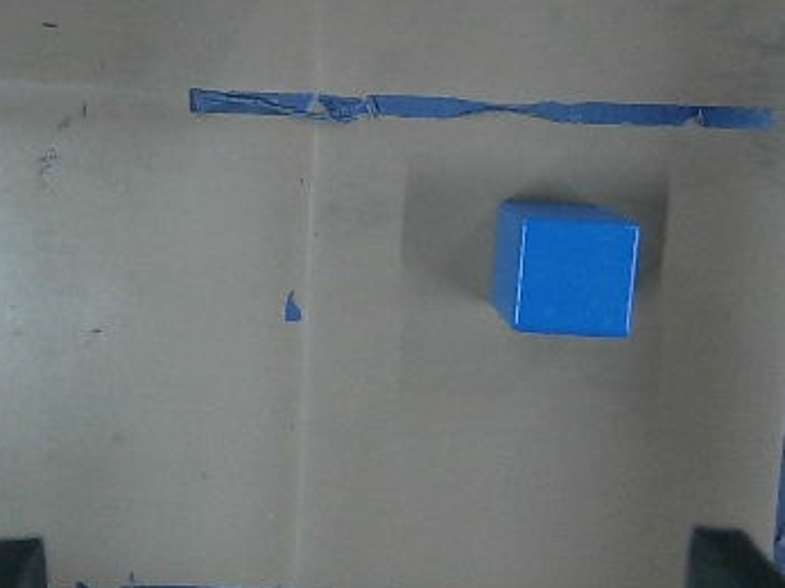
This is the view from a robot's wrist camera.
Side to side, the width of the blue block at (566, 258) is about 58 mm.
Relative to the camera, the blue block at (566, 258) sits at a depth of 436 mm.
